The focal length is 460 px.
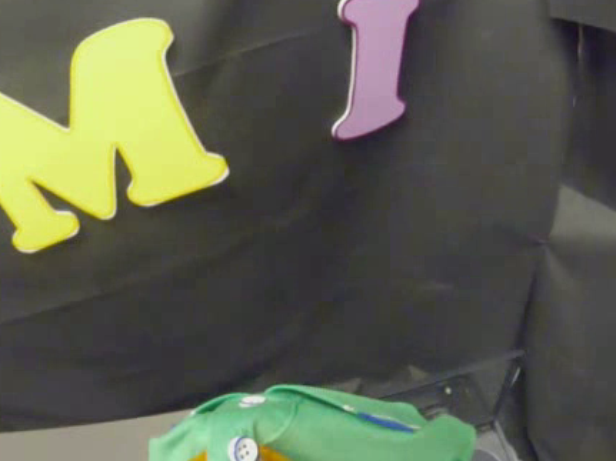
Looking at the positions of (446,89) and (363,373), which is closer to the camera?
(446,89)

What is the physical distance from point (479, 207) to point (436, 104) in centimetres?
26.3

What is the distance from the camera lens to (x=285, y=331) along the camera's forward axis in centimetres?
105.6

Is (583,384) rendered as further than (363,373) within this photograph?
No

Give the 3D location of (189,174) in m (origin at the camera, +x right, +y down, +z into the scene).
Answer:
(-0.166, -0.093, 0.635)

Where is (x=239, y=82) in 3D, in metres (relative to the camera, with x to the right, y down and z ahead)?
(-0.084, -0.225, 0.573)

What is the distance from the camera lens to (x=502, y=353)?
1.068 m

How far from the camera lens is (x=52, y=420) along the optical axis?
3.214ft

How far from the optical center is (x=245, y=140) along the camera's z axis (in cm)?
64.0

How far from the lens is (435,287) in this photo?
1.073 m

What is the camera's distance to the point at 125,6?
44.4 centimetres

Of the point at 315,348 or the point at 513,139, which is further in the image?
the point at 315,348

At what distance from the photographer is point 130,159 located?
582 mm

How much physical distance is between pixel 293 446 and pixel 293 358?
109.3cm

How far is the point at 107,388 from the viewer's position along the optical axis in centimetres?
97.5

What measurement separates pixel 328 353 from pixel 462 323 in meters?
0.379

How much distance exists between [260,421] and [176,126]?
0.518 m

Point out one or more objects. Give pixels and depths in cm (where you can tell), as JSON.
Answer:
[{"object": "small white button", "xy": [245, 453], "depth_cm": 12.5}, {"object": "green shirt", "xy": [369, 444]}]
